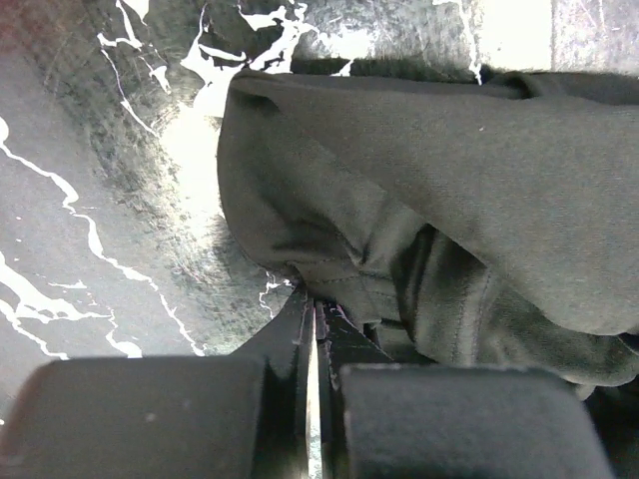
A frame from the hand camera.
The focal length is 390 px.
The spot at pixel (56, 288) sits 13.9cm from the camera.
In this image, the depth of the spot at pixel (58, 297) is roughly 14.1cm.
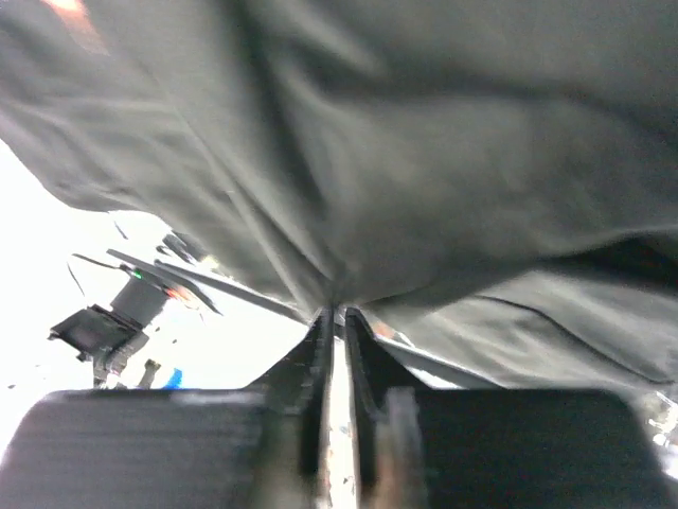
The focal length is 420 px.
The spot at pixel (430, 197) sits 14.2cm from the camera.
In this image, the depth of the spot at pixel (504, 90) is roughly 10.6cm.
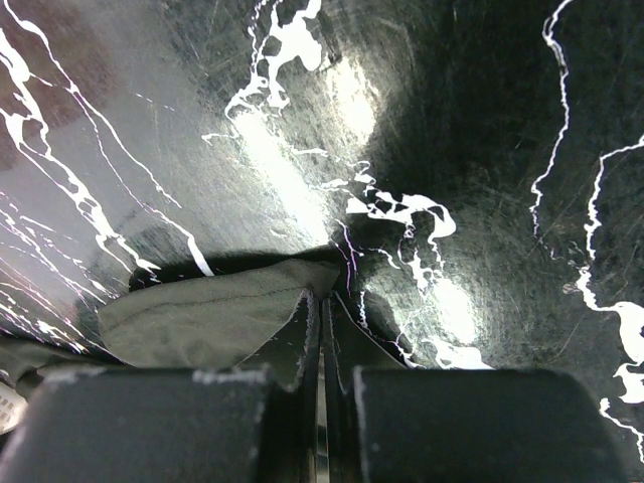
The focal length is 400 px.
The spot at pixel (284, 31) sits 8.7cm from the camera.
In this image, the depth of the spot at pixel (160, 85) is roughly 10.9cm.
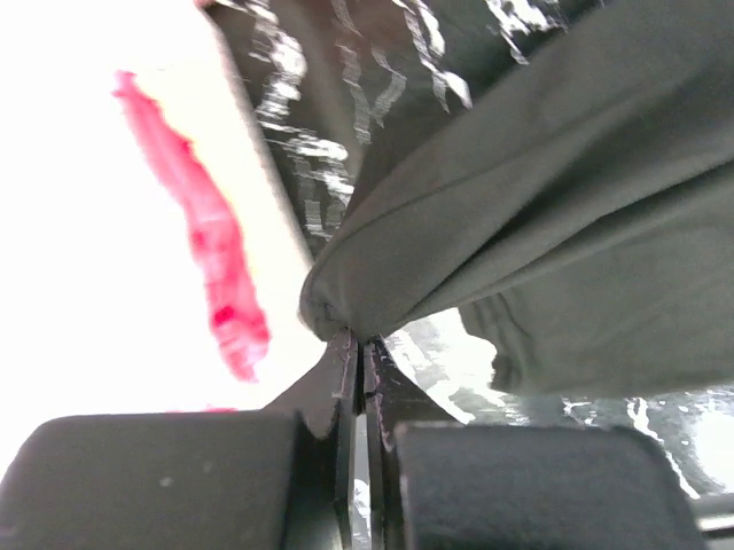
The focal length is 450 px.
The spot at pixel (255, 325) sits 27.4cm from the camera.
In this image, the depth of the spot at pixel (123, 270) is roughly 28.6cm.
